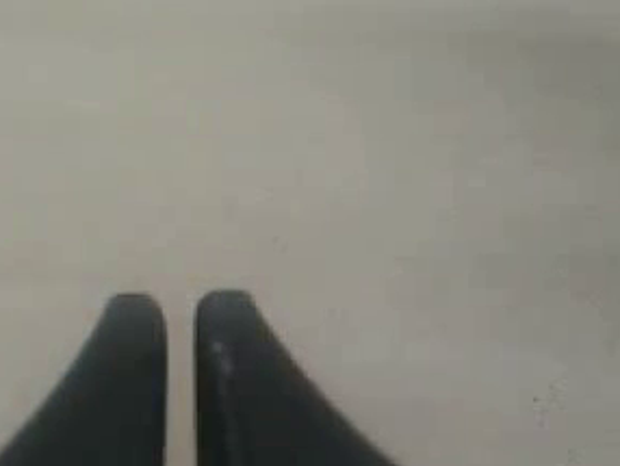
Q: How far off is the point at 250,113 from whoever took this picture in cm?
A: Approx. 50.6 centimetres.
Q: distance camera the point at 451,42
(in cm)
A: Approx. 58.3 centimetres.
Q: Give me the range from the camera to the point at 399,328. (in cm)
A: Approx. 39.4 centimetres.
Q: how far away is the point at 9,141 from the camera in this shot
(in cm)
A: Approx. 47.0 centimetres.
Q: So how far away from us is the point at 46,9 in this picture in cm?
A: Approx. 57.9 centimetres.
Q: Tell me which of the point at 432,170 and the point at 445,432 is more distant from the lens.
A: The point at 432,170.
